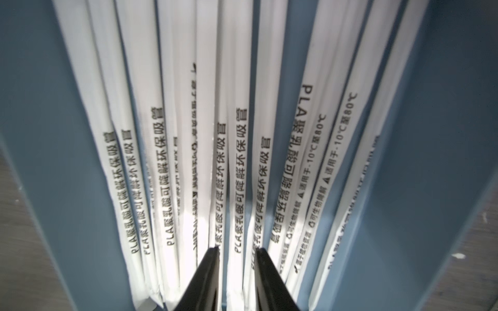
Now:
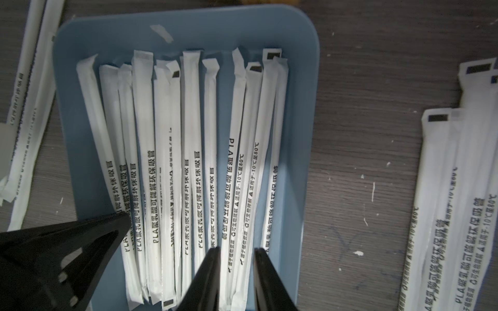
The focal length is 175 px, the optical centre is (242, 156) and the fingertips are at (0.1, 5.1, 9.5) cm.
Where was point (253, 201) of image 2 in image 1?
[329, 190]
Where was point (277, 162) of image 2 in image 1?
[380, 130]
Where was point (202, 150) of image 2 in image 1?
[251, 106]
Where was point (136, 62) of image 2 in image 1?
out of view
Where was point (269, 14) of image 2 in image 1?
out of view
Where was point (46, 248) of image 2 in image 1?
out of view
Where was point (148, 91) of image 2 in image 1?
out of view
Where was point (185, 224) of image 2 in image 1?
[217, 222]
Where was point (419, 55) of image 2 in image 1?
out of view
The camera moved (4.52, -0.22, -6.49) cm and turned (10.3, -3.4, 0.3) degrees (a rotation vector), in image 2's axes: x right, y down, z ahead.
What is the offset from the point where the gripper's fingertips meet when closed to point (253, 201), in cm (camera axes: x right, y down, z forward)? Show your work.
Match in image 1: (329, 190)
Lens distortion: small
Without the rotation = (329, 190) rotated by (-10.3, 3.4, -0.3) degrees = (348, 225)
Disparity in x = 348 - 253 = 95 px
Pixels from centre = 348 - 242 = 106 px
Depth = (focal length * move right - pixels from centre * move ahead) / disparity = (175 * 4.52 - 106 * (-6.49)) / 95 = (791 - (-687.94)) / 95 = 1478.94 / 95 = 15.6 cm
Right of the camera ~ 1.0 cm
Down from the camera ~ 3.8 cm
From the fingertips = (right, down, depth) - fingertips = (1.0, 3.8, 15.6) - (0.1, 5.1, 9.5) = (0.9, -1.3, 6.1) cm
If I closed now, would that point be between the fingertips? no
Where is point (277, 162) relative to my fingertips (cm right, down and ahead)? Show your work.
Match in image 1: (380, 130)
Lens distortion: small
Without the rotation = (380, 130) rotated by (-10.3, 3.4, -0.3) degrees = (396, 160)
Disparity in x = 396 - 277 = 119 px
Pixels from centre = 396 - 242 = 154 px
Depth = (focal length * move right - pixels from centre * move ahead) / disparity = (175 * 4.52 - 154 * (-6.49)) / 119 = (791 - (-999.46)) / 119 = 1790.46 / 119 = 15.0 cm
Right of the camera = (x - centre x) * depth / focal length = (277 - 242) * 15.0 / 175 = 3.0 cm
Down from the camera = (y - centre y) * depth / focal length = (162 - 156) * 15.0 / 175 = 0.5 cm
From the fingertips = (right, down, depth) - fingertips = (3.0, 0.5, 15.0) - (0.1, 5.1, 9.5) = (2.9, -4.6, 5.5) cm
If I closed now, would that point be between the fingertips? no
